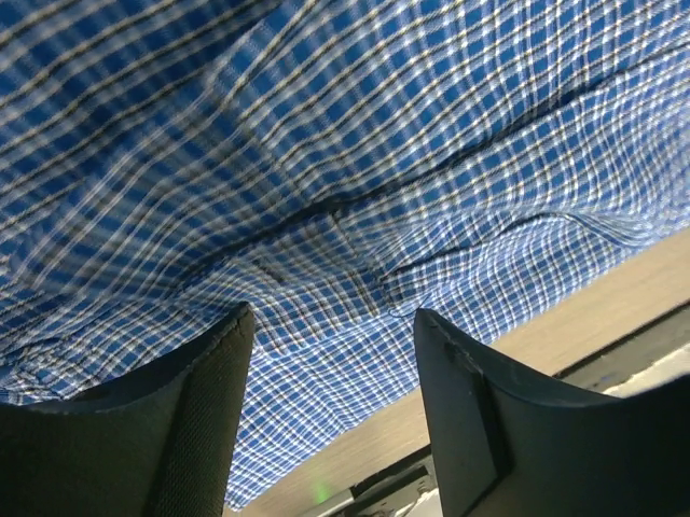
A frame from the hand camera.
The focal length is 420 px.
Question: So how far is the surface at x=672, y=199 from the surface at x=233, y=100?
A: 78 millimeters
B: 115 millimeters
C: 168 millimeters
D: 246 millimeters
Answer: C: 168 millimeters

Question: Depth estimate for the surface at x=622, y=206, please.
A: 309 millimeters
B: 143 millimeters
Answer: B: 143 millimeters

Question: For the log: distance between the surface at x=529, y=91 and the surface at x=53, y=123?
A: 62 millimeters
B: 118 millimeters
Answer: B: 118 millimeters

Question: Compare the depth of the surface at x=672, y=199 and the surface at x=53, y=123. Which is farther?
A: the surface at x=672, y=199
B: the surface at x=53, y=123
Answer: A: the surface at x=672, y=199

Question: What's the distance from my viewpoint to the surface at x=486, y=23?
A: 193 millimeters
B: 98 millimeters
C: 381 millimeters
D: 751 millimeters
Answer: B: 98 millimeters

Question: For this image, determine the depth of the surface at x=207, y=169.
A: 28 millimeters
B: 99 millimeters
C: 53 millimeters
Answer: B: 99 millimeters

